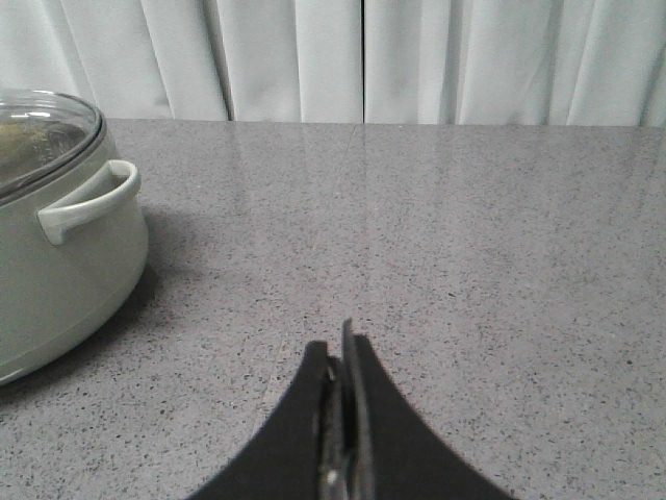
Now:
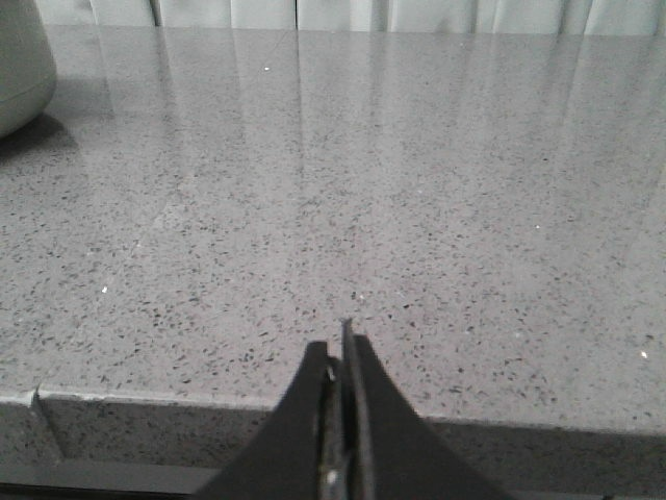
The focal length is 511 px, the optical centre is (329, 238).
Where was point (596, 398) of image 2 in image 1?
out of view
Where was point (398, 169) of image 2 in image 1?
[477, 371]
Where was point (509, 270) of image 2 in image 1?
out of view
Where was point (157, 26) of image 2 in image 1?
[230, 120]
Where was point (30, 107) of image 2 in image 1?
[130, 292]
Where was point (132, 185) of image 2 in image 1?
[225, 392]
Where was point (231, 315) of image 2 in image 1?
out of view
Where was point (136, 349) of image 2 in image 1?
out of view
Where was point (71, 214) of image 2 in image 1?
[173, 438]
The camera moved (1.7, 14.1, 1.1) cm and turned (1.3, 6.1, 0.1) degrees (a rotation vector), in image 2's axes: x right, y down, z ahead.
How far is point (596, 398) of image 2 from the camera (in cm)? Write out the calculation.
Match in image 1: out of view, so can't triangulate
Estimated depth: about 18.1 cm
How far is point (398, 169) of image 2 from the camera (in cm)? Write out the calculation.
Match in image 1: (477, 371)
Lens distortion: small
Corrected for the turn = (477, 371) rotated by (-1.3, -6.1, -0.1) degrees = (421, 380)
Shift in y = 380 - 169 = 211 px
Pixels from centre = 380 - 238 = 142 px
Depth = (focal length * move down - pixels from centre * move ahead) / shift = (511 * 14.1 - 142 * 1.1) / 211 = (7205.1 - 156.2) / 211 = 7048.9 / 211 = 33.4 cm
